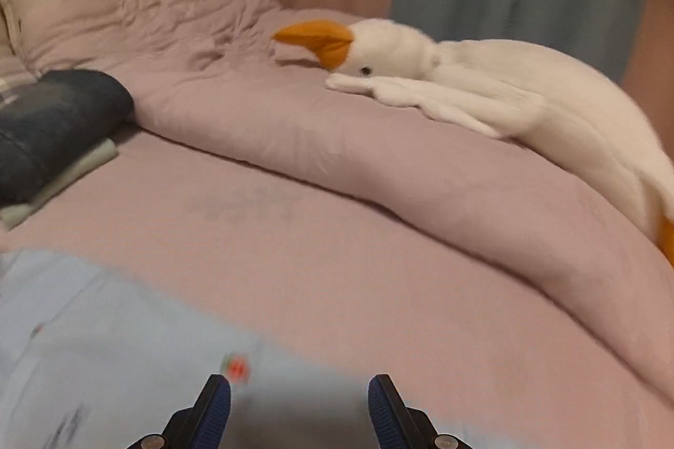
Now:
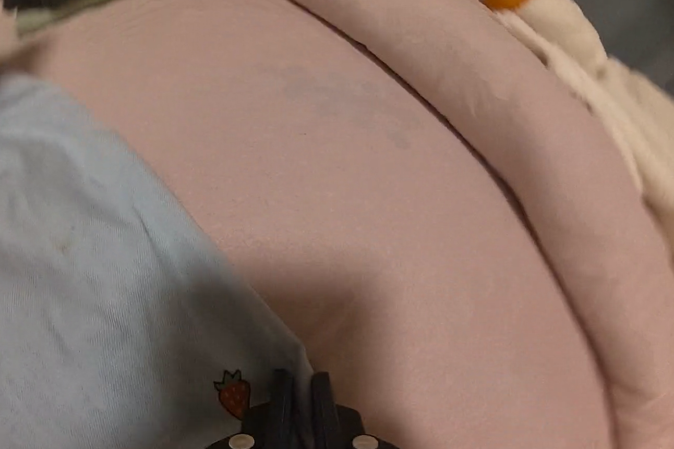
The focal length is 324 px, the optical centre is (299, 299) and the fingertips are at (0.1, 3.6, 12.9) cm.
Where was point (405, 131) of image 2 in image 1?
[291, 207]
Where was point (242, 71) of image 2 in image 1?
[173, 216]
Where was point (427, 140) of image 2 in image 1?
[307, 204]
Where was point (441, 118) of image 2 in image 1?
[312, 185]
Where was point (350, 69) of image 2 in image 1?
[243, 183]
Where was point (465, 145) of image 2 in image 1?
[335, 194]
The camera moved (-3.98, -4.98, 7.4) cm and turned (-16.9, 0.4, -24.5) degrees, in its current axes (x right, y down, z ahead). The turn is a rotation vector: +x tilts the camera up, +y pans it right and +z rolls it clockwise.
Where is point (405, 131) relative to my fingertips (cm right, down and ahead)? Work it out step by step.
Match in image 1: (291, 207)
Lens distortion: too large to triangulate
Estimated depth ≈ 16.6 cm
Right of the camera ≈ 6.3 cm
Down from the camera ≈ -10.0 cm
Offset = (right, down, depth) - fingertips = (6.3, -10.0, 16.6) - (0.1, 3.6, 12.9) = (6.2, -13.6, 3.7) cm
Between the fingers? no
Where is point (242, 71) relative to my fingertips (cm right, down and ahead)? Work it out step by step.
Match in image 1: (173, 216)
Lens distortion: too large to triangulate
Estimated depth ≈ 14.6 cm
Right of the camera ≈ -3.2 cm
Down from the camera ≈ -12.8 cm
Offset = (right, down, depth) - fingertips = (-3.2, -12.8, 14.6) - (0.1, 3.6, 12.9) = (-3.3, -16.4, 1.7) cm
Between the fingers? no
